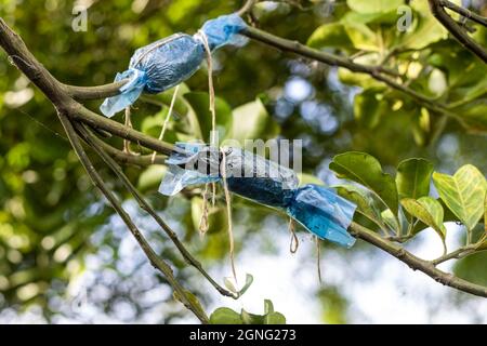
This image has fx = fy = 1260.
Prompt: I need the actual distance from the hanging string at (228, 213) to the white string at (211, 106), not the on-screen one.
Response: It comes to 0.5 ft.

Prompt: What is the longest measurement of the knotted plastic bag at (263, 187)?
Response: 0.6 ft end to end.

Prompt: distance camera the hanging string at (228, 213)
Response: It's roughly 3.9 ft from the lens.

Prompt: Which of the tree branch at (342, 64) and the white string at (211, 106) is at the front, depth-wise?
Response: The white string, by the look of it.

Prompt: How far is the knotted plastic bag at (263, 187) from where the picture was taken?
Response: About 4.1 ft from the camera.

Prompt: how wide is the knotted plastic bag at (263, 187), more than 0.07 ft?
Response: Yes.

